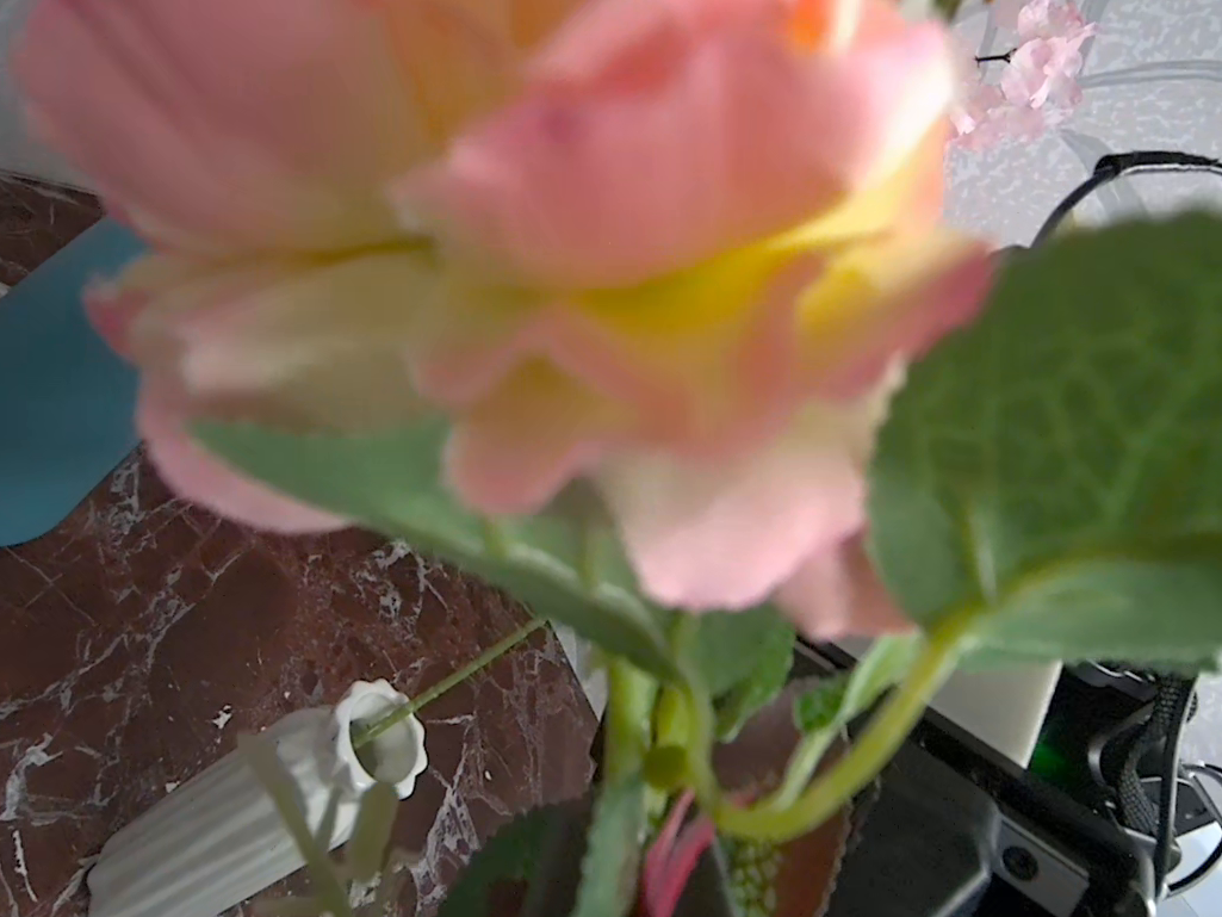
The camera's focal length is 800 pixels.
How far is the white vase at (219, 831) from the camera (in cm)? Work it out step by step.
Real span ≈ 18.6 cm
Endpoints: (90, 906), (415, 719)
Span in pixels = √((415 − 90)² + (906 − 719)²) = 375 px
Distance = focal length × real span / span in pixels = 800 × 18.6 / 375 = 39.7 cm
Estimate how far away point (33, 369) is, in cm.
38.0
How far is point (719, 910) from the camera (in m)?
0.07
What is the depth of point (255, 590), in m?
0.58
